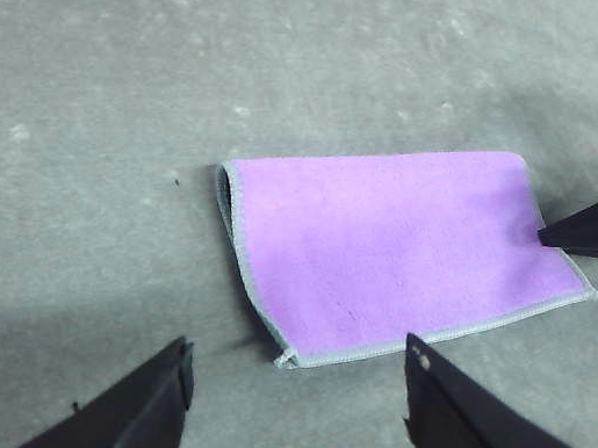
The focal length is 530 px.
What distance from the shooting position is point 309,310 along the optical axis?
0.940 feet

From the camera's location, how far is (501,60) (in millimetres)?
480

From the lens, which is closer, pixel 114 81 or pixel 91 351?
pixel 91 351

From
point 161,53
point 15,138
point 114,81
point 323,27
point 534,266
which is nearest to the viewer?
point 15,138

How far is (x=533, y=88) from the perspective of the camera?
48.2 centimetres

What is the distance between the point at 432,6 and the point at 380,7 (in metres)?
0.062

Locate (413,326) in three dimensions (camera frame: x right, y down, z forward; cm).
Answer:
(6.8, 6.1, 31.2)

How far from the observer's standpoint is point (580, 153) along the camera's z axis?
46.9 centimetres

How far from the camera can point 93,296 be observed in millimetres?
252

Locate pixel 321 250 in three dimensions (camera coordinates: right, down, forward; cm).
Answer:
(1.3, 1.5, 30.7)

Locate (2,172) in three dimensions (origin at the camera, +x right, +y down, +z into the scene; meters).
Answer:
(-0.145, -0.025, 0.259)

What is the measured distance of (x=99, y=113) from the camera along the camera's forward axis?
0.293 meters

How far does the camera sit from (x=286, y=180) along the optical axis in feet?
1.015

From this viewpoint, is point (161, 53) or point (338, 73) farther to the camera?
point (338, 73)

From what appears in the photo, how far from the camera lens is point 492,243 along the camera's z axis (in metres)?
0.365

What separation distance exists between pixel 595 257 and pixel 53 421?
0.394m

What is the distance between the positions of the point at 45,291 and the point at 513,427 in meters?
0.218

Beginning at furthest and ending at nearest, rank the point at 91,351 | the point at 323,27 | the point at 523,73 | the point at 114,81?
the point at 523,73 → the point at 323,27 → the point at 114,81 → the point at 91,351

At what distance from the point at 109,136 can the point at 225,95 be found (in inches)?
3.14

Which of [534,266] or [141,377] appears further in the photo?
[534,266]

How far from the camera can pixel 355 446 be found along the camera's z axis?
0.901 ft

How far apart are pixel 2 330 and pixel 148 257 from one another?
0.071 metres

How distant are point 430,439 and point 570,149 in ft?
1.413
